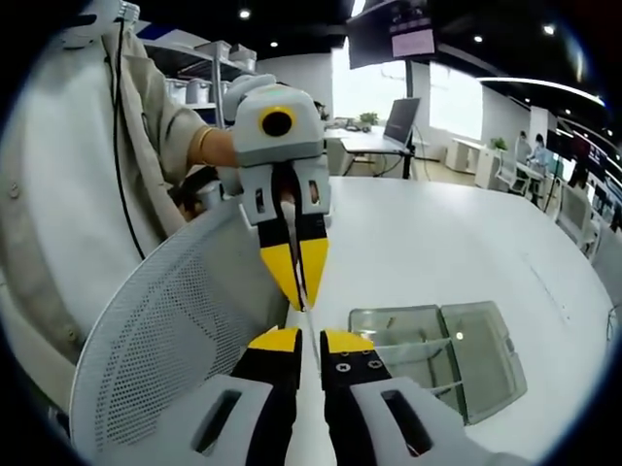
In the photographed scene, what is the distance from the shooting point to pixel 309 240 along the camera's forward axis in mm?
144

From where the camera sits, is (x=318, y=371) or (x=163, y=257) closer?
(x=163, y=257)

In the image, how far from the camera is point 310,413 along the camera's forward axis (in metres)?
0.16

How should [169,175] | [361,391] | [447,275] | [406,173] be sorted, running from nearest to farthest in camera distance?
[361,391], [169,175], [447,275], [406,173]

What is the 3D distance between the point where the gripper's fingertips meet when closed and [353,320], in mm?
104

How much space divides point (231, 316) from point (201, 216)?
0.13 m

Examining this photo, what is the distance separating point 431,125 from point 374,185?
181.10 inches

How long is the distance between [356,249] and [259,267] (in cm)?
19.0

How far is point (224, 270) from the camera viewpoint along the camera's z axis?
0.24m

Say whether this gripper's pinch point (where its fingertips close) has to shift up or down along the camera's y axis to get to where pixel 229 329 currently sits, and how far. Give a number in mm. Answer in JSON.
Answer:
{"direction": "down", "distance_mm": 53}

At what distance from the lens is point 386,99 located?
11.630 feet

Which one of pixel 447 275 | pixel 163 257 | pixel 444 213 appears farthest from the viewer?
pixel 444 213

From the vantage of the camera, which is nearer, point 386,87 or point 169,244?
point 169,244

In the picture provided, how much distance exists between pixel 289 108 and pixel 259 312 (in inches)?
9.80

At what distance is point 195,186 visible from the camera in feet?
6.09

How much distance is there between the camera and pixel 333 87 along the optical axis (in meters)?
3.69

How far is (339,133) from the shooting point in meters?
2.26

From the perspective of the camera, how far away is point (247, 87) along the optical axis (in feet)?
0.44

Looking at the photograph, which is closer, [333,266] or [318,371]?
[318,371]

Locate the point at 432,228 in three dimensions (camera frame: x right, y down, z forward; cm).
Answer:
(29.2, -2.1, 43.4)

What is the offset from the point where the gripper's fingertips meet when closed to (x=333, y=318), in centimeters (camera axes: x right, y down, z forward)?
(2.6, 4.9, 13.7)

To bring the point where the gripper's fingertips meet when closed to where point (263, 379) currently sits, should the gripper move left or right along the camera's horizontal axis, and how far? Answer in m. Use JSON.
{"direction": "left", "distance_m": 0.021}

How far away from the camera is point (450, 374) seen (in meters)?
0.14

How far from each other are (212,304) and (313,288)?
0.15 m

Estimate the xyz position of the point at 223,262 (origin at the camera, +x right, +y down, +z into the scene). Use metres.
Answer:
(-0.111, 0.032, 0.240)

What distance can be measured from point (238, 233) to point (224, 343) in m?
0.15

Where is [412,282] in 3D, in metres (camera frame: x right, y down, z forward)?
(0.165, 0.075, 0.303)
